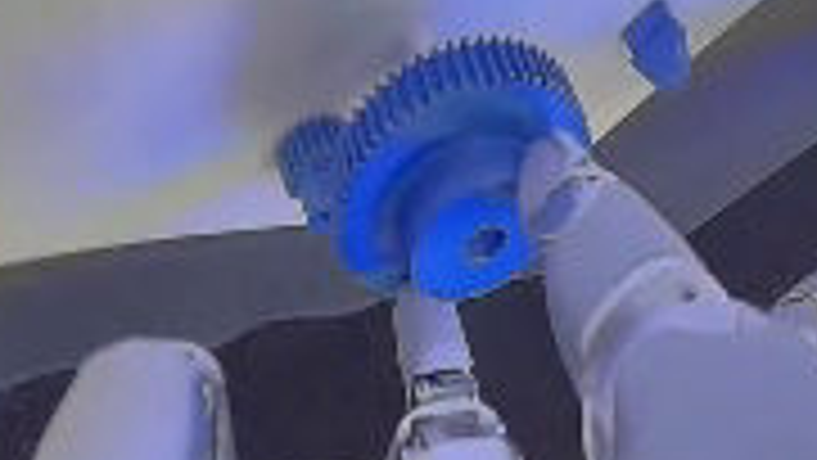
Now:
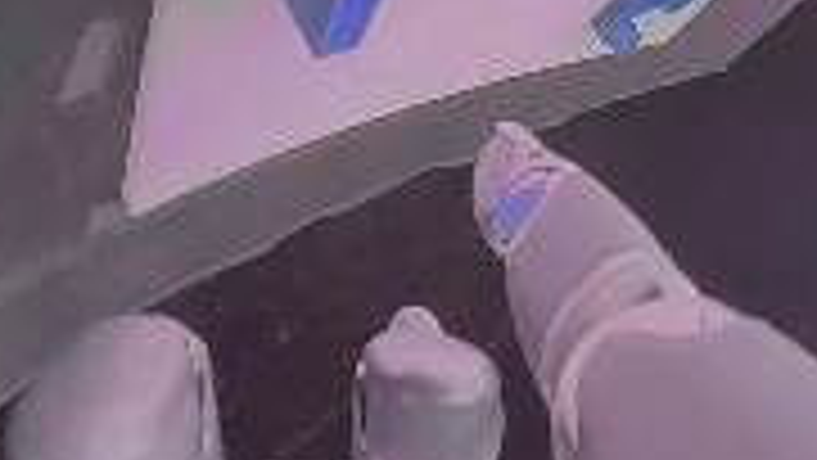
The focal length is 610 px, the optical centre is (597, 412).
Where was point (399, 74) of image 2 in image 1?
out of view
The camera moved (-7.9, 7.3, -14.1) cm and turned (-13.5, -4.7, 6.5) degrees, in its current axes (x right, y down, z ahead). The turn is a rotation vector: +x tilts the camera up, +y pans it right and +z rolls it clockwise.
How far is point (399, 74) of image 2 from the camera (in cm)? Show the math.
Same point in image 1: out of view, so can't triangulate
Depth ≈ 20.8 cm
